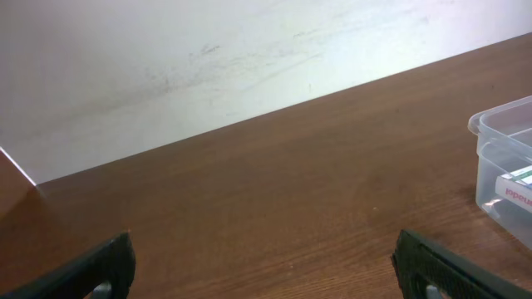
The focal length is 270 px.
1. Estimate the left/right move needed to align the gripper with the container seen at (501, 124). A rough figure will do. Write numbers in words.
Right: twenty-one centimetres.
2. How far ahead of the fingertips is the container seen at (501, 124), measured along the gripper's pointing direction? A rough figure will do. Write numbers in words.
Sixteen centimetres.
